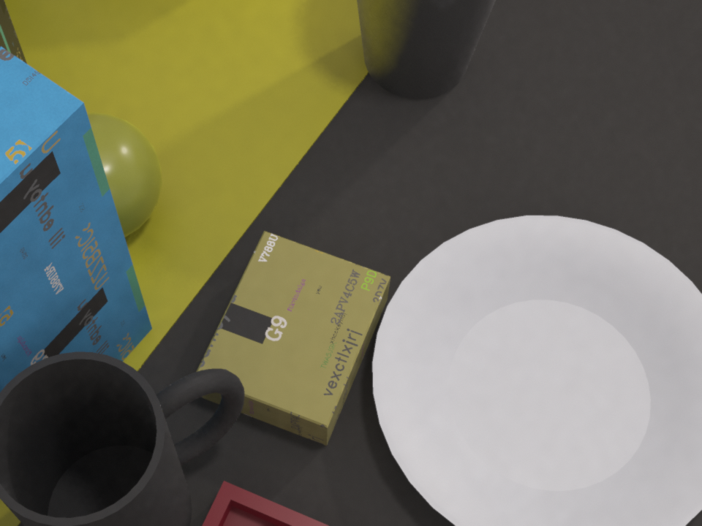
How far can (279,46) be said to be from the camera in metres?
0.654

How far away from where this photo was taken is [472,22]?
57.9cm

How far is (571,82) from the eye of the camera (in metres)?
0.651

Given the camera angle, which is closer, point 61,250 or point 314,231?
point 61,250

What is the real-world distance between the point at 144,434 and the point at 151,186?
0.122 meters

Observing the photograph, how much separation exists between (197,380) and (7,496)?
8.3cm

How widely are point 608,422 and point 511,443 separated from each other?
48 millimetres

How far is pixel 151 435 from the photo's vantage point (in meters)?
0.515

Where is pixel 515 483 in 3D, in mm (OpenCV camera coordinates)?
(76, 102, 543)

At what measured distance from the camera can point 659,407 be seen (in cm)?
56.1

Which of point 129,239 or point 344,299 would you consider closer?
point 344,299

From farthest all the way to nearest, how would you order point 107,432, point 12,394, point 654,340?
point 654,340 > point 107,432 > point 12,394

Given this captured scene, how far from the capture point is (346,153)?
62.5cm

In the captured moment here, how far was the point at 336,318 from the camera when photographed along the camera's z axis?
55.2 centimetres

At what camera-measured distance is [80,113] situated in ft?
1.322

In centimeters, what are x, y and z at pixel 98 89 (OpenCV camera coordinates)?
(-13.7, -9.4, 63.7)

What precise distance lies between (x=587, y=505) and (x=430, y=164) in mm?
197
